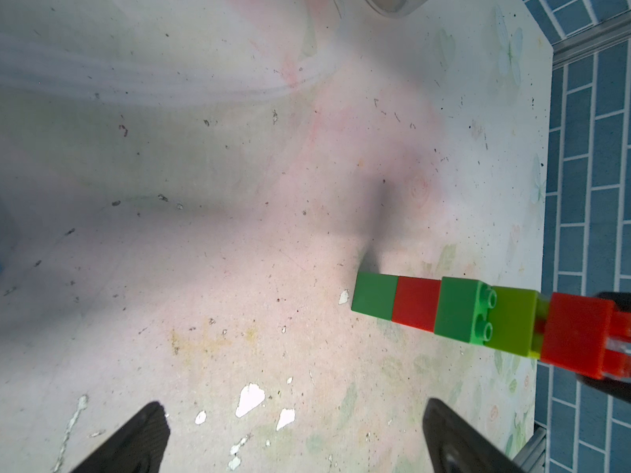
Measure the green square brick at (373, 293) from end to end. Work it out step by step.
Actual span ~ 3.0 cm
Opposite edges: (370, 315), (377, 274)
Span in the image = sqrt((377 - 370)**2 + (315 - 274)**2) = 42 px
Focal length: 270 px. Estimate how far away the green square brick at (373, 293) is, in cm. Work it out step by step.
Distance from the camera = focal length * actual span / span in the image = 270 * 3.0 / 42 = 19.3 cm
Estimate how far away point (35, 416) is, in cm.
11.6
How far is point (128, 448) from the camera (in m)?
0.071
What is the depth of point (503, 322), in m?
0.146
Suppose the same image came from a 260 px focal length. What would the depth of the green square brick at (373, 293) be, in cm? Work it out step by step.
Distance from the camera = focal length * actual span / span in the image = 260 * 3.0 / 42 = 18.6 cm
